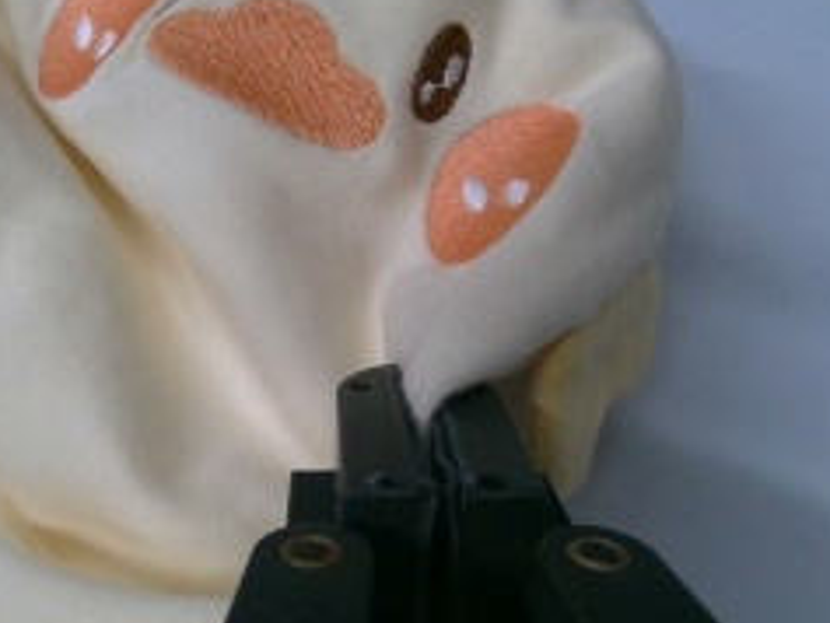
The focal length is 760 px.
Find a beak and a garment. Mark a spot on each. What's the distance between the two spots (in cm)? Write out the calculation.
Beak: at (271, 68), depth ≈ 11.6 cm
Garment: at (120, 341), depth ≈ 13.5 cm
Offset across the image ≈ 5.0 cm
Depth offset = 13.5 − 11.6 = 1.9 cm
Distance = √(offset across the image² + depth offset²) = √(5.0² + 1.9²) = 5.3 cm
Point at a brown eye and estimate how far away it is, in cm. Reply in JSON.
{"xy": [439, 71], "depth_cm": 10.7}
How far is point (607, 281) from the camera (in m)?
0.095
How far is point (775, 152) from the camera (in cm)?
15.8
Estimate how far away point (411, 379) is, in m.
0.098
